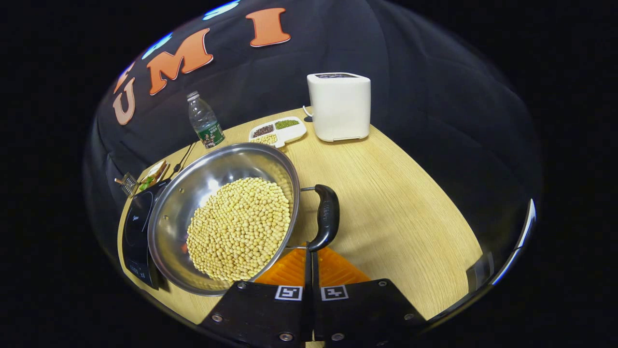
**How much is the distance from the white boxy appliance seen at (339, 106) to the spot at pixel (234, 80)? [cm] Number only.**
49.5

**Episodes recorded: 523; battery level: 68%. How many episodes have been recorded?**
523 episodes

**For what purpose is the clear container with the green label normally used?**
Holding drinking water or another beverage

**Looking at this photo, what's the depth of the steel pot seen at (193, 193)? [cm] Number only.**
23.4

**Estimate the camera's range to the white boxy appliance seen at (339, 106). [cm] Number only.**
25.4

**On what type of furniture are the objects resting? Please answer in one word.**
Table

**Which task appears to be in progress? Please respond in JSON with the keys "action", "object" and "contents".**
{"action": "gripping or moving by the handle", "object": "metal pan", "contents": "beige beans"}

